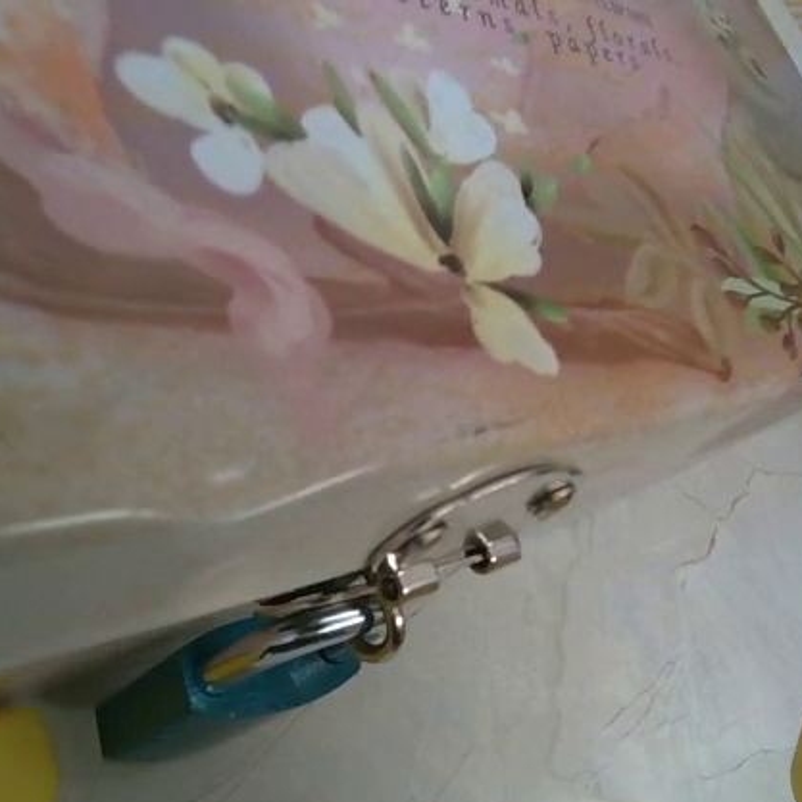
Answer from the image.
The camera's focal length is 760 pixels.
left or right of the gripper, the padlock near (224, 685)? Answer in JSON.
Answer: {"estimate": "left"}
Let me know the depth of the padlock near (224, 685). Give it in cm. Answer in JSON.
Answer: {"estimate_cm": 9.3}
